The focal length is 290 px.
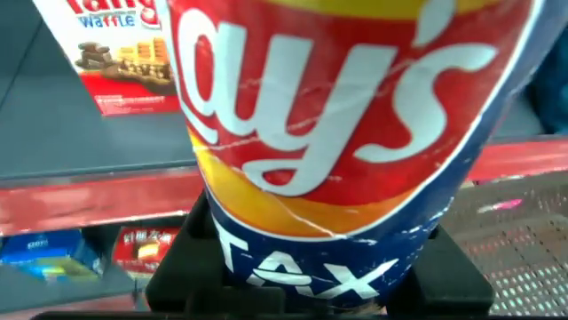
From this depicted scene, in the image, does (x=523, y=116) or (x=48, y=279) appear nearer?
(x=523, y=116)

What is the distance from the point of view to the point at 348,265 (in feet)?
0.213

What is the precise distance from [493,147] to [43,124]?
408 mm

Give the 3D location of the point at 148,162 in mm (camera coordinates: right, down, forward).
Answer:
(-106, 2, 234)

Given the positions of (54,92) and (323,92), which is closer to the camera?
(323,92)

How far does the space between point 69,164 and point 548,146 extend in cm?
43.0

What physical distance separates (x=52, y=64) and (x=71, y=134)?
0.098 metres

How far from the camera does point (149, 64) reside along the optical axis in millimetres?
221

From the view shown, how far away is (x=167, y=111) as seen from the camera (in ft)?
0.859

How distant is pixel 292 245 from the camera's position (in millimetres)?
62

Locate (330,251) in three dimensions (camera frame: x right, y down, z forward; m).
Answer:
(0.010, 0.019, 0.062)

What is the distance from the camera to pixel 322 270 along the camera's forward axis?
0.067 m

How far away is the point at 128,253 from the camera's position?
18.32 inches

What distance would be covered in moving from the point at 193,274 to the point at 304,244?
32 mm

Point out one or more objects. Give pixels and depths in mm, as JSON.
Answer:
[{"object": "chips can", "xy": [337, 116], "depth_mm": 42}]

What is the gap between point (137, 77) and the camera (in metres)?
0.228

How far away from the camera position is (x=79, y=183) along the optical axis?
219 millimetres
